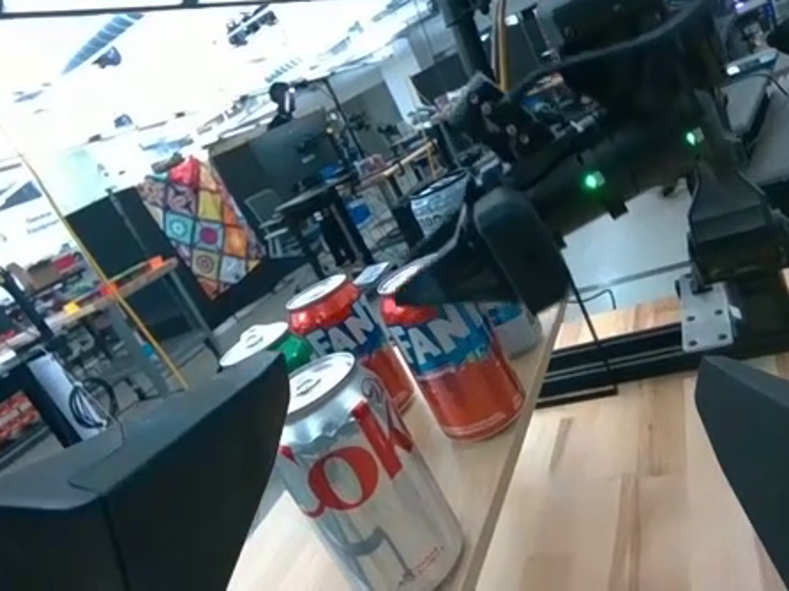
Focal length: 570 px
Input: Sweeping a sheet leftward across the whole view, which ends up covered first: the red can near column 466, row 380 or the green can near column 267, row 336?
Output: the red can
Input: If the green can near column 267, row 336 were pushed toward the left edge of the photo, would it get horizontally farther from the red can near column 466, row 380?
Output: yes
